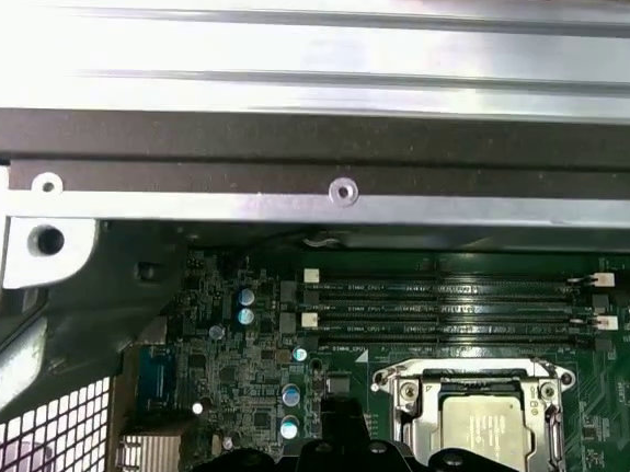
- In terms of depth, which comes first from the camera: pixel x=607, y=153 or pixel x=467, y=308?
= pixel x=607, y=153
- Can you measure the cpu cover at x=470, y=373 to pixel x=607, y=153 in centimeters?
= 16.3
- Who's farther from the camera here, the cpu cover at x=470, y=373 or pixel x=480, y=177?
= cpu cover at x=470, y=373
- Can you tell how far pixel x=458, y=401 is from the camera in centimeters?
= 20.6
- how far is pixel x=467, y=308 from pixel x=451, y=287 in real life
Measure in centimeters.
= 1.3
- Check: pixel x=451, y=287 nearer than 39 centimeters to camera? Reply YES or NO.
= YES
